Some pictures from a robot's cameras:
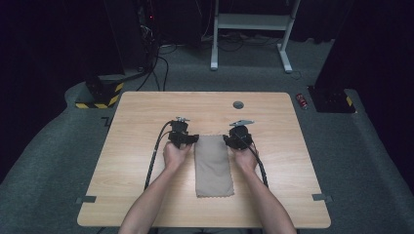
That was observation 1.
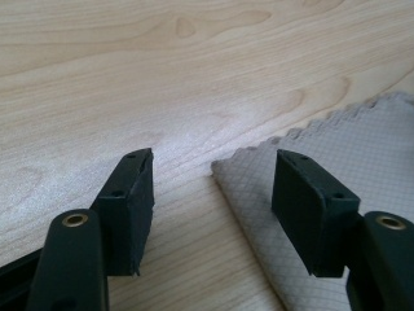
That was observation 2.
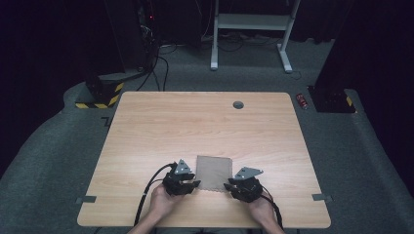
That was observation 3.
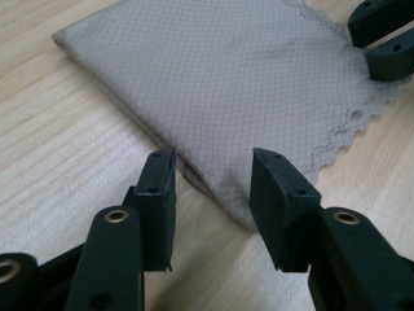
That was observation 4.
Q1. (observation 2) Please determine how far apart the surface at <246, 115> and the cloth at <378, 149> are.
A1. 7.2 centimeters

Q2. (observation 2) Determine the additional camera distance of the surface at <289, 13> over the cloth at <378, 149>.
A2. 2.9 centimeters

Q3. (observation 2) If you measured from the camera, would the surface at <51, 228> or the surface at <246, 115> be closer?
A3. the surface at <51, 228>

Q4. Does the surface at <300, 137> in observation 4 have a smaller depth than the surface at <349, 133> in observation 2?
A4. yes

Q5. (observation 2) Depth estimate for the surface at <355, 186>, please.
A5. 12.6 centimeters

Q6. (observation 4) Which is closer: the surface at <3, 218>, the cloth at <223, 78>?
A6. the surface at <3, 218>

